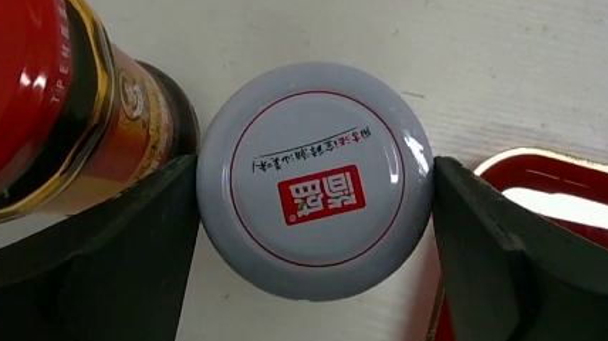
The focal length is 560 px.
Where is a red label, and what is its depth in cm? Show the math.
Position in the image: (323, 193)
Edges: (282, 204), (361, 185)
Apparent span = sqrt((361 - 282)^2 + (204 - 185)^2) = 81 px
True span: about 2.0 cm
Distance = focal length * true span / apparent span = 560 * 2.0 / 81 = 13.8 cm
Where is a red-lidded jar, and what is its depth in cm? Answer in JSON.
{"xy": [20, 114], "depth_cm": 10.6}
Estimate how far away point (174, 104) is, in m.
0.208
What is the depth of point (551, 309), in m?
0.068
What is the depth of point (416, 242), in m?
0.140
